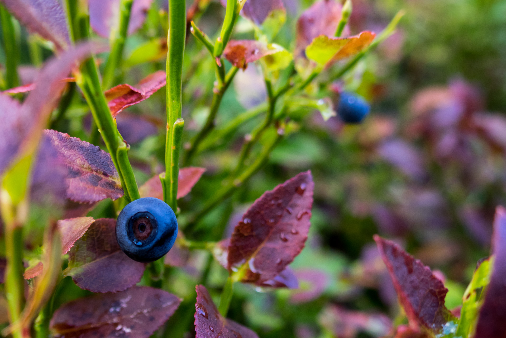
> I'm trying to tell which is farther from the camera, the blurred blueberry near (x=352, y=107) or the blueberry near (x=146, y=229).
The blurred blueberry
> I'm trying to tell which is farther from the camera, the spot at pixel (x=103, y=184) or the green leaf near (x=148, y=52).
The green leaf near (x=148, y=52)
> I'm trying to tell which is farther from the camera, the red-tinged leaf near (x=273, y=230) or the spot at pixel (x=305, y=288).
The spot at pixel (x=305, y=288)
